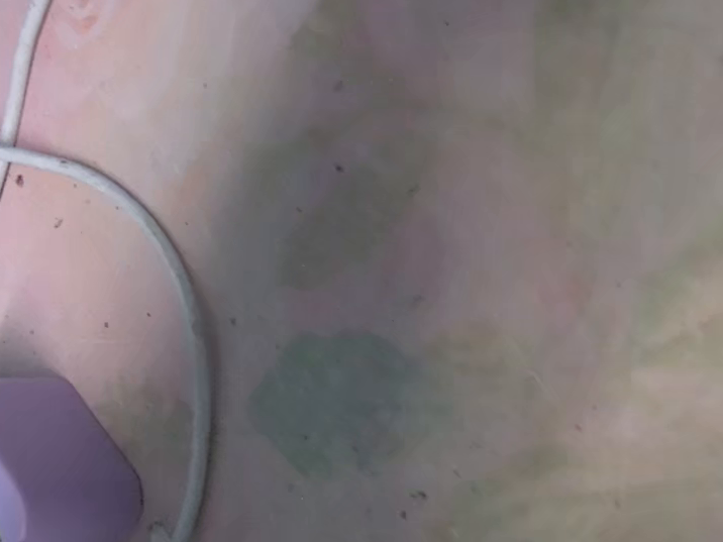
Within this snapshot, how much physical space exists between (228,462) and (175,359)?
0.028 metres

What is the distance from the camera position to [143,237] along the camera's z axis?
179mm

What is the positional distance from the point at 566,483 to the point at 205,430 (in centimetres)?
8.7

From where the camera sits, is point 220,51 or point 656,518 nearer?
point 656,518

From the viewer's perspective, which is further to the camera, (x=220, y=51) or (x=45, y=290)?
(x=45, y=290)

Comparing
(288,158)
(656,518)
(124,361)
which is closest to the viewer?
(656,518)

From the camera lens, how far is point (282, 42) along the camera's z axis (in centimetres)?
16.0

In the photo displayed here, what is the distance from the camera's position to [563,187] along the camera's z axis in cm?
12.3

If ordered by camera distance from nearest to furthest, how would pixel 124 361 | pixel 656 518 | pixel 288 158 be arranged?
pixel 656 518 → pixel 288 158 → pixel 124 361

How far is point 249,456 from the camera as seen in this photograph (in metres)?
0.156

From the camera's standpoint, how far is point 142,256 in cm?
17.8

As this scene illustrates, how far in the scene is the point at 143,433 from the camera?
0.573ft

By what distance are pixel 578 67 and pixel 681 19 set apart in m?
0.018

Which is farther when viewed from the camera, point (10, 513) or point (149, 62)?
point (149, 62)

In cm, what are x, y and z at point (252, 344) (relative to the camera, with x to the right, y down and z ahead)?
(-2.4, 1.7, 15.8)

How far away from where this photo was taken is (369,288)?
0.143m

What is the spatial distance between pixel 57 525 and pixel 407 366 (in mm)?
91

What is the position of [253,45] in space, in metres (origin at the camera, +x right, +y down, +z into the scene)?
(-0.022, -0.044, 0.164)

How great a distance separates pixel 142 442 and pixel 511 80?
11.9 cm

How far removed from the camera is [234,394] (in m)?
0.159

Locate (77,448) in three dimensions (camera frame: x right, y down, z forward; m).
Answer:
(-0.070, 0.042, 0.174)

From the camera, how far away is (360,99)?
0.148 meters

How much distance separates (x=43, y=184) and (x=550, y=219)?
0.462 ft
